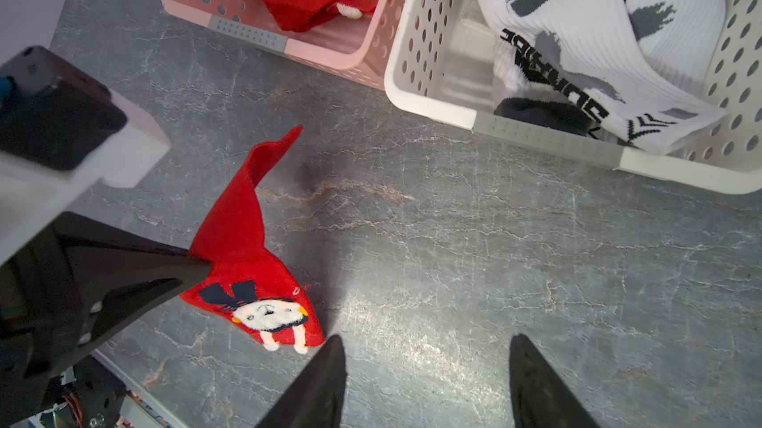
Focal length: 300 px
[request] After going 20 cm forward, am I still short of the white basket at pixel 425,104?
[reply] No.
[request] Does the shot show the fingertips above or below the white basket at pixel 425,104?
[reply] Below.
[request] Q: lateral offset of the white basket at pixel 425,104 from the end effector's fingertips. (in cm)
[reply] 0.1 to the left
